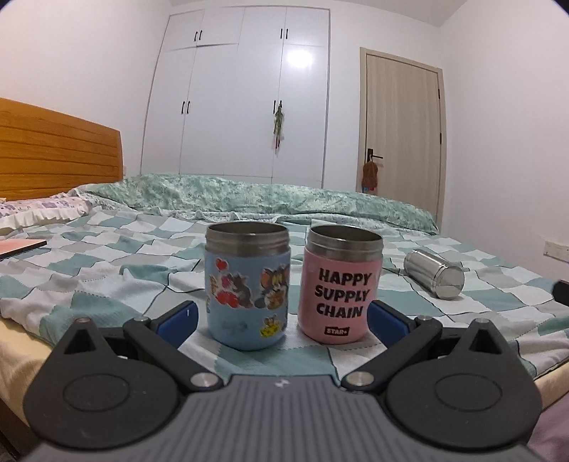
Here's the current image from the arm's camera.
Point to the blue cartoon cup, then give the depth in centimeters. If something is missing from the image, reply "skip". (x=247, y=290), 21 centimetres
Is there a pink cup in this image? yep
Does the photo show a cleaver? nope
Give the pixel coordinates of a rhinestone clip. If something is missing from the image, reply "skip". skip
